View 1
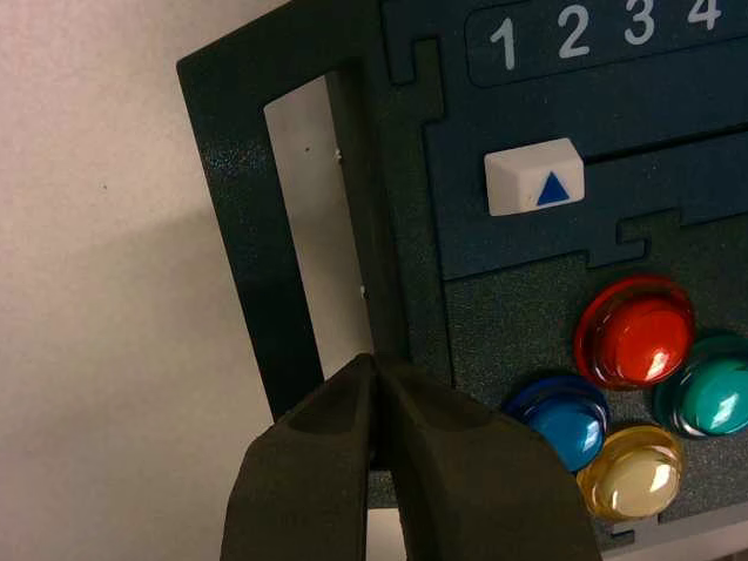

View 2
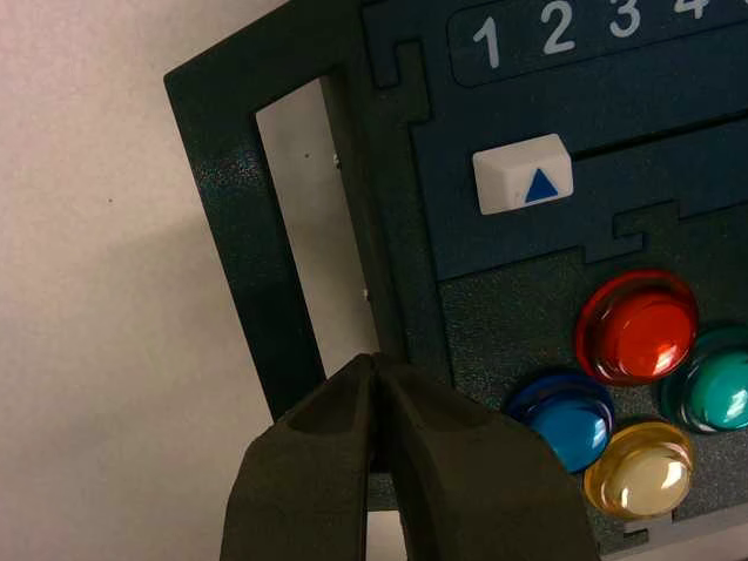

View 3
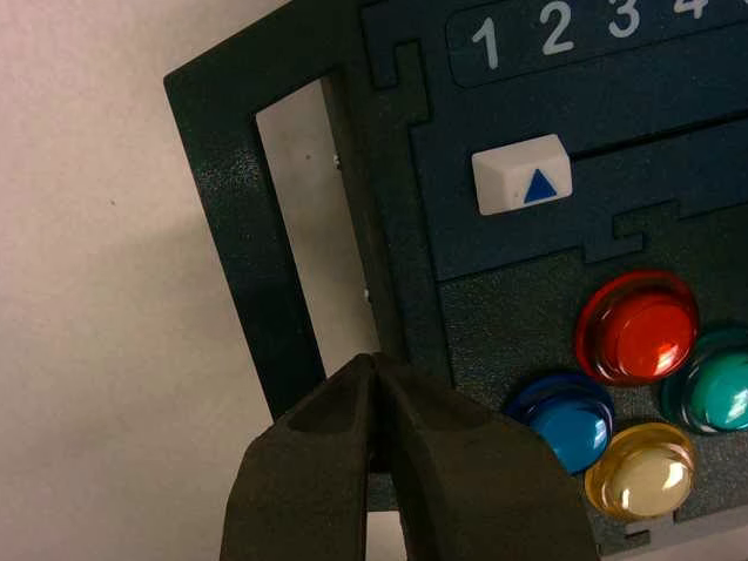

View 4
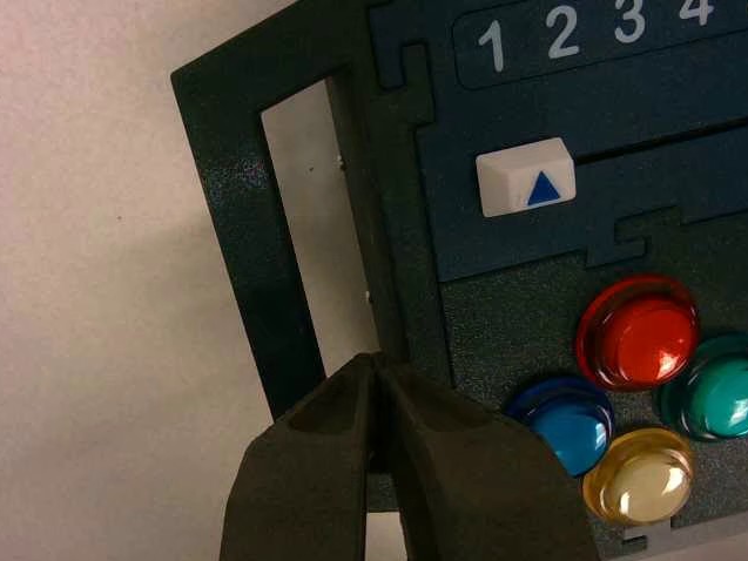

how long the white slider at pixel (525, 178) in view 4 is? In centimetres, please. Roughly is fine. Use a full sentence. The physical length of the white slider at pixel (525, 178) in view 4 comes to roughly 2 cm.
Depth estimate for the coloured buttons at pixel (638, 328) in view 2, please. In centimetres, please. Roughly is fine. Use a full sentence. The coloured buttons at pixel (638, 328) in view 2 has a depth from the camera of 12 cm.
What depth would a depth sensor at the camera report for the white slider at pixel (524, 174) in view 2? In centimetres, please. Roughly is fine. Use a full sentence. By my estimate, the white slider at pixel (524, 174) in view 2 is 11 cm from the camera.
